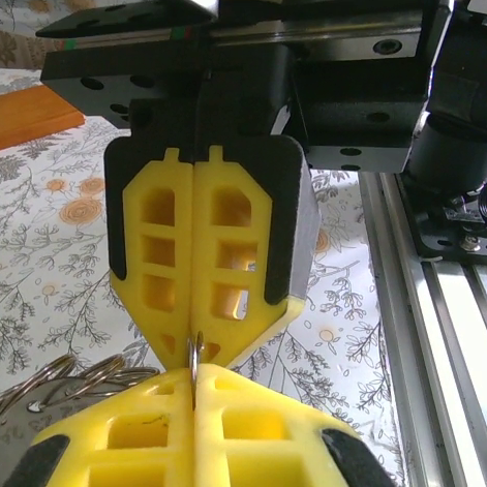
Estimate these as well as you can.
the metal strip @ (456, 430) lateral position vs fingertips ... 0.15 m to the right
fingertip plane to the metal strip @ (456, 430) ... 0.08 m
